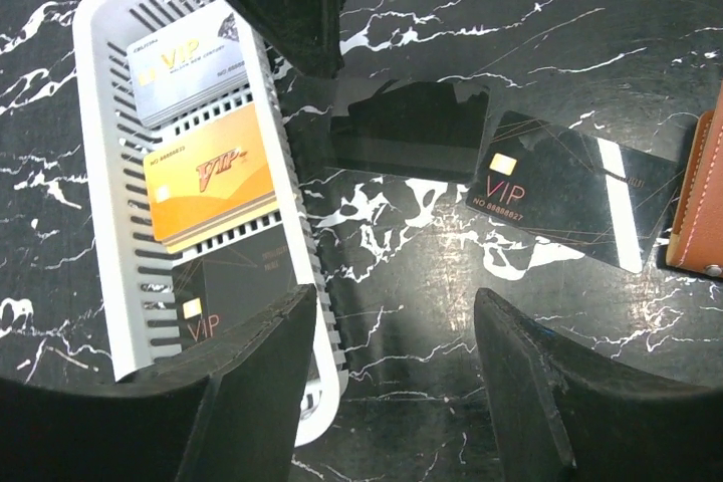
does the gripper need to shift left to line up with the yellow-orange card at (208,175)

yes

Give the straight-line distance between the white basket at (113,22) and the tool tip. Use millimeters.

around 254 mm

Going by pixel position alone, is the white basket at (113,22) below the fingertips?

no

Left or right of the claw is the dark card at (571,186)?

right

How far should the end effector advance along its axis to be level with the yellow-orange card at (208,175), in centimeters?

around 9.8 cm

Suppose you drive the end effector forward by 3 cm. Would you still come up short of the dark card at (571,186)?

yes

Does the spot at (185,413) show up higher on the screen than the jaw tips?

no

